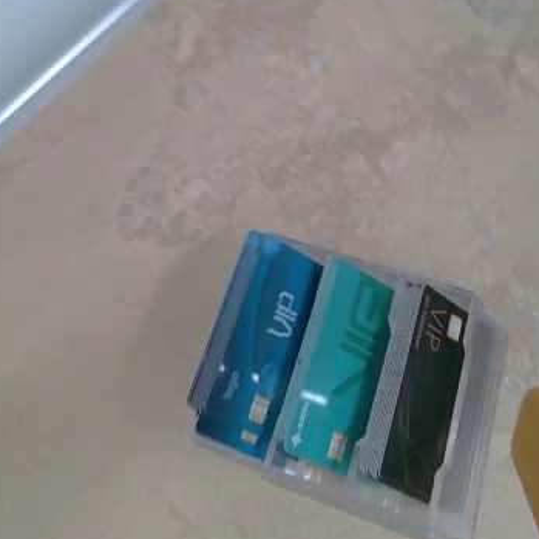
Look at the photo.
Question: With a barrier placed midway between the blue credit card at (244, 374) and the black card at (433, 372), which side of it in the image, left or right, would the arm reach to grab the blue credit card at (244, 374)?
Answer: Left

Question: Wedging a spacer between the blue credit card at (244, 374) and the black card at (433, 372), should it be placed just left or right of the blue credit card at (244, 374) in the image?
Answer: Right

